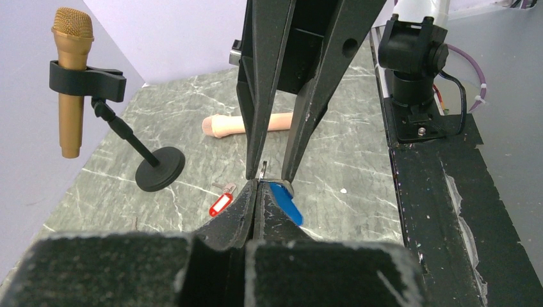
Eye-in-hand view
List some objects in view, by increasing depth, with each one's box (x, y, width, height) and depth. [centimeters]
1. gold microphone: [51, 7, 43, 152], 37.4 cm
2. black microphone stand: [49, 61, 136, 131], 56.8 cm

